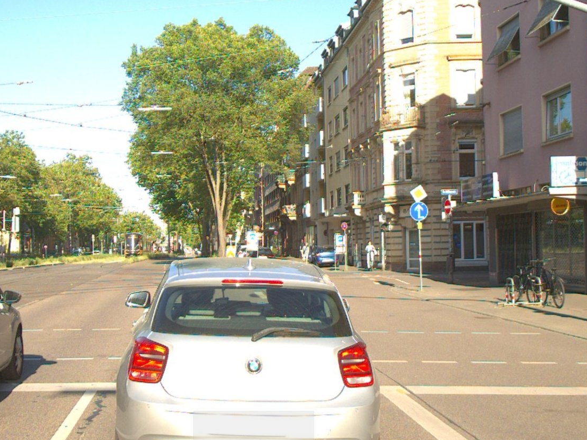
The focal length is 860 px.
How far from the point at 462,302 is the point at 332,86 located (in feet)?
159

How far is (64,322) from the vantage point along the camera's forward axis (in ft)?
53.6

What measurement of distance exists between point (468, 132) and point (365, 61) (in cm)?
1120

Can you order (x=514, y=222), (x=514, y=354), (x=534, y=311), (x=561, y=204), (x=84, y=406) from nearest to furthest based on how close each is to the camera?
(x=84, y=406)
(x=514, y=354)
(x=534, y=311)
(x=561, y=204)
(x=514, y=222)

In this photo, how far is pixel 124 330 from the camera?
1480 centimetres

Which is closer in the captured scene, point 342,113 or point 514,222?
point 514,222

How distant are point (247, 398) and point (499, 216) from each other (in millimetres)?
29588

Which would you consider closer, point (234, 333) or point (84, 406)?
point (234, 333)

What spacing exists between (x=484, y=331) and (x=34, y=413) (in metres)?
10.3

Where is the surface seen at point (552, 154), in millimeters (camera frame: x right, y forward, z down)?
(8313, 28465, -2004)

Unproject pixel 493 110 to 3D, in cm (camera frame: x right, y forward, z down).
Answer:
(764, 3376, -400)

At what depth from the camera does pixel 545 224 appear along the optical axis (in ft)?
95.6

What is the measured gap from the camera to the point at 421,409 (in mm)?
8305

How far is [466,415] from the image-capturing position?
26.7ft

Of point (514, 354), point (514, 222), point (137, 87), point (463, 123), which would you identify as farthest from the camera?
point (137, 87)

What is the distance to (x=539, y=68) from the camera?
2925 cm

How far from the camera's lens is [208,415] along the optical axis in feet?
16.1

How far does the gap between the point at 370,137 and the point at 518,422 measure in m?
46.1

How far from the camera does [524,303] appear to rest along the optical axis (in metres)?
22.2

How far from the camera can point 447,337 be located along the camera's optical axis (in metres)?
14.7

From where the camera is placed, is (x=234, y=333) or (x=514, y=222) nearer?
(x=234, y=333)

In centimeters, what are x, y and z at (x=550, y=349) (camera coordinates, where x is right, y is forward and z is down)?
(389, 1337, 189)

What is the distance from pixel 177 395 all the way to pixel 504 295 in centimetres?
2156
